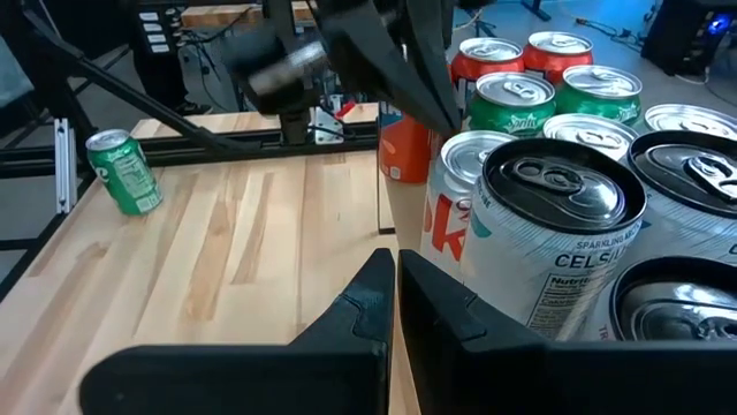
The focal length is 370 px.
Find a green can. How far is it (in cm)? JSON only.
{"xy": [124, 172], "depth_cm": 52.2}
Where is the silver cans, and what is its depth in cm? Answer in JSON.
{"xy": [553, 247], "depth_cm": 11.8}
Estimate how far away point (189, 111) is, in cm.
249.3
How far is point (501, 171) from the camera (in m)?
0.14
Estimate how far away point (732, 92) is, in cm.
265.5
